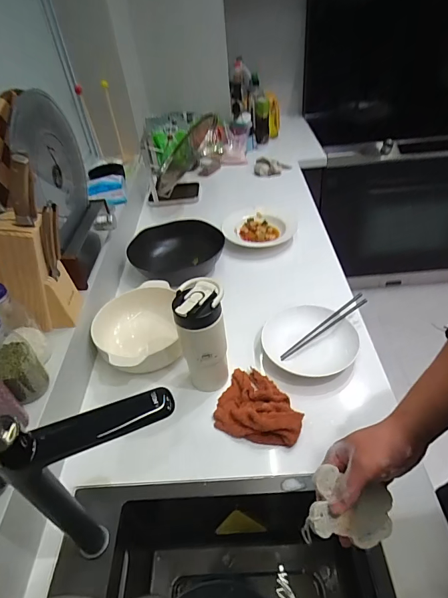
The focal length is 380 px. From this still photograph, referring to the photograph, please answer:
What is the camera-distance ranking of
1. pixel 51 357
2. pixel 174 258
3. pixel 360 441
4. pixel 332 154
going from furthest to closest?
pixel 332 154 > pixel 174 258 > pixel 51 357 > pixel 360 441

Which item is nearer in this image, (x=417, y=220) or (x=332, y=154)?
(x=332, y=154)

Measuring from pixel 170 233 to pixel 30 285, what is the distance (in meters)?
0.51

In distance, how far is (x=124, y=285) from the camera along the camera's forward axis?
105.2cm

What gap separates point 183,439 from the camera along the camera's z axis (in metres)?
0.66

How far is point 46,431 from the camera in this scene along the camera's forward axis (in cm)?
39.9

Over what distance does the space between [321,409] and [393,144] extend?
1.27m

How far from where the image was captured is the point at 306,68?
194.9 centimetres

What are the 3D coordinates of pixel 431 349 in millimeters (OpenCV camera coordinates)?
(1186, 288, 2160)

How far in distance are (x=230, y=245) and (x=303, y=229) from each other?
0.764ft

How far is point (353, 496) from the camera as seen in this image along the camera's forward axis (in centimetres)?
40.6

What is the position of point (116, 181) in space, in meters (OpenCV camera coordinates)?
(-0.326, -0.356, 1.149)

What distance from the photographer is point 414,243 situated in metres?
1.89

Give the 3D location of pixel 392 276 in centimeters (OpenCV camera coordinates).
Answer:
(91.1, -12.1, 204.2)

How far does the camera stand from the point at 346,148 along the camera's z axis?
1582 millimetres

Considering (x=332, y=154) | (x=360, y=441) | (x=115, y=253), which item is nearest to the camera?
(x=360, y=441)

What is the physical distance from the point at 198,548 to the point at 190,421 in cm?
25.9

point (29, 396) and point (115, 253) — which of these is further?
point (115, 253)

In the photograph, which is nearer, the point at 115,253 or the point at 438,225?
the point at 115,253

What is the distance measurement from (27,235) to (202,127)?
1022mm

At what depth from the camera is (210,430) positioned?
2.241 ft

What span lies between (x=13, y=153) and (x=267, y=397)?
562 millimetres

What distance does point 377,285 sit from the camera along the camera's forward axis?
2.07 m
